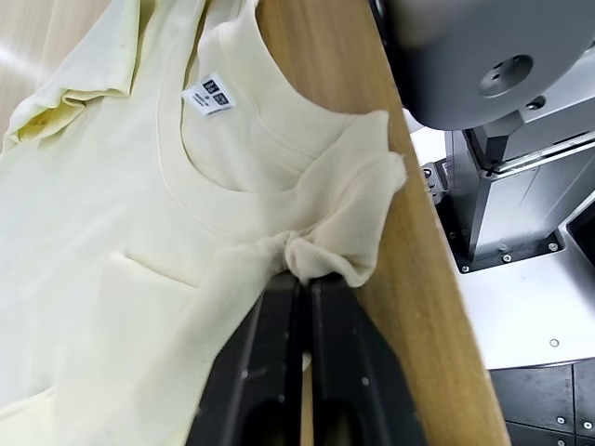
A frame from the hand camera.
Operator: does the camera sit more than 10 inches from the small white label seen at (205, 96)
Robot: Nope.
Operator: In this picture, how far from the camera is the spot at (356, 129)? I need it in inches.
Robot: 4.1
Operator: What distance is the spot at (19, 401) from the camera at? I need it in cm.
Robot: 17.9
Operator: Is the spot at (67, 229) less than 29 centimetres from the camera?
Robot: Yep.
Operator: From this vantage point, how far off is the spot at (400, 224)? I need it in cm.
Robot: 9.2
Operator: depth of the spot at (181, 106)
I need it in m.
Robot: 0.160
